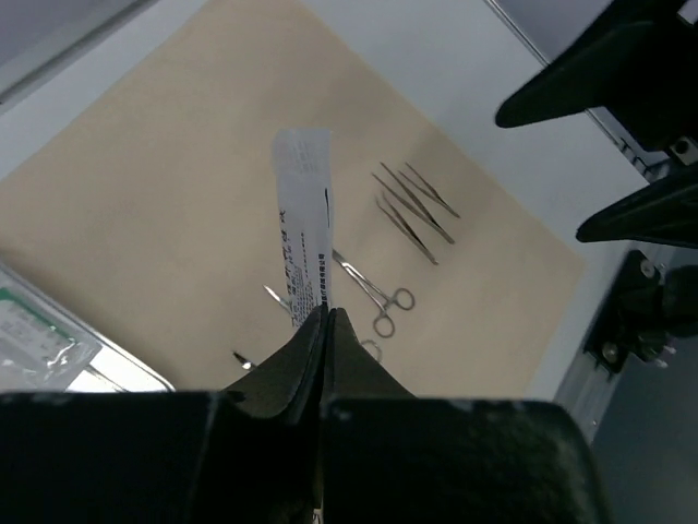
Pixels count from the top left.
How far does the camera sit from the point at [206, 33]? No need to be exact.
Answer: 0.48 m
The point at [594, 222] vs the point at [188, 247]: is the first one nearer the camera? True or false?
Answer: True
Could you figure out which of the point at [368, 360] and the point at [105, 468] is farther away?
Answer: The point at [368, 360]
